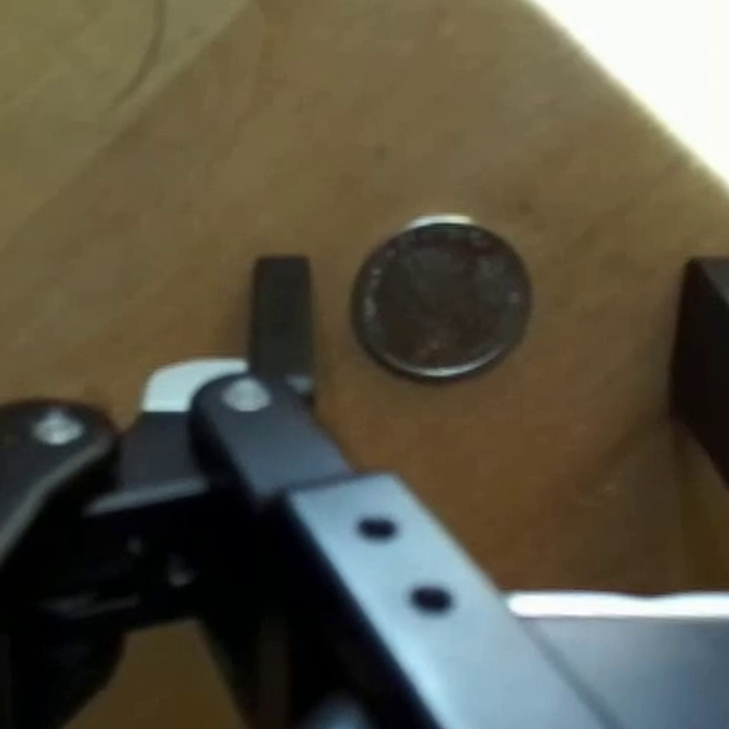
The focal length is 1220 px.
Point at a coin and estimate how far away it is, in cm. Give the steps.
Pixel: (445, 279)
Edge pixels: (381, 362), (503, 239)
Size in pixels = √((503 - 381)² + (362 - 239)²) = 173 px
True size ≈ 2.4 cm
Distance = focal length · true size / size in pixels = 1220 · 2.4 / 173 = 16.9 cm
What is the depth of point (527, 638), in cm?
8.2
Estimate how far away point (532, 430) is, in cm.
17.5
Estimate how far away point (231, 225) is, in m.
0.163
